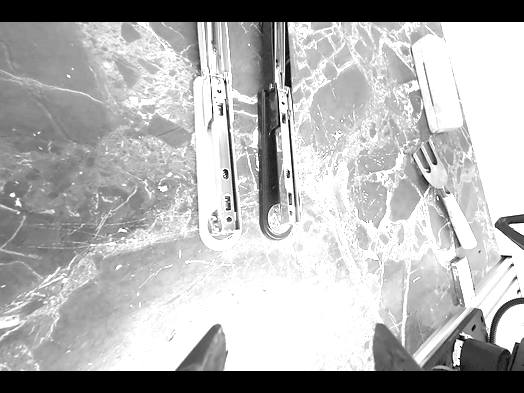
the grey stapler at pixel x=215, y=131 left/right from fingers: 7.1 cm to the left
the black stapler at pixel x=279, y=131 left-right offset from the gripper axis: 1.7 cm to the left
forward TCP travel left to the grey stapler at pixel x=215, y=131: 15.7 cm
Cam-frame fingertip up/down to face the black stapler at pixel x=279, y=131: Up
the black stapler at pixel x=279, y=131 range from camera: 25.1 cm
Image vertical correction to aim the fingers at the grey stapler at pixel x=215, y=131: Up
